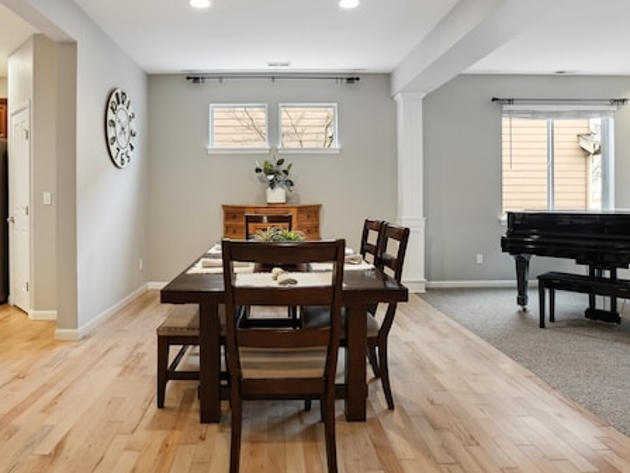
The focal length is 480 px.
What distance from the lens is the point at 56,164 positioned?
3653 millimetres

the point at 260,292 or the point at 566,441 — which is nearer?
the point at 260,292

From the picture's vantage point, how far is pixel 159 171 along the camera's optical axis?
5876 millimetres

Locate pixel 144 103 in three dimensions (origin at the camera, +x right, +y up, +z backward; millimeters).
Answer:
(-2047, 1589, -5640)

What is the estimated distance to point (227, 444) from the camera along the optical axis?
2109mm

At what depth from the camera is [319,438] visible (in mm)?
2182

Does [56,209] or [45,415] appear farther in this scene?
[56,209]

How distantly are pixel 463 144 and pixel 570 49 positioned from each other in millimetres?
1462

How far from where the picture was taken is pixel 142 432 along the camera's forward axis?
2.19 metres

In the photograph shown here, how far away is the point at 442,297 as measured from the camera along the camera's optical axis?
18.1 feet

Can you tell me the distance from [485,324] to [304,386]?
2.91 metres

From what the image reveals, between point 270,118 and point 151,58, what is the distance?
5.15ft

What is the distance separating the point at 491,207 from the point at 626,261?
2.26 m

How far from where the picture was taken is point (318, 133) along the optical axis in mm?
6098

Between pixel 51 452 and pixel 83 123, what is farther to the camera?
pixel 83 123

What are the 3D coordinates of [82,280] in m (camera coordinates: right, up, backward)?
(-1.88, -0.36, -3.77)

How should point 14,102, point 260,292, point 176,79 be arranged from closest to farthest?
1. point 260,292
2. point 14,102
3. point 176,79

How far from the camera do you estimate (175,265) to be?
5943 mm

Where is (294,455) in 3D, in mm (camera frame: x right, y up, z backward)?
(-89, -913, -2027)

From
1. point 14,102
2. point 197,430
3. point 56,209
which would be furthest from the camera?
point 14,102

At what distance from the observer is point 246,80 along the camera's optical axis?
593cm

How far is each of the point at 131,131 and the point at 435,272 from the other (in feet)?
13.0

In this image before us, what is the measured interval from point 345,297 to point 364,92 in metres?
4.49
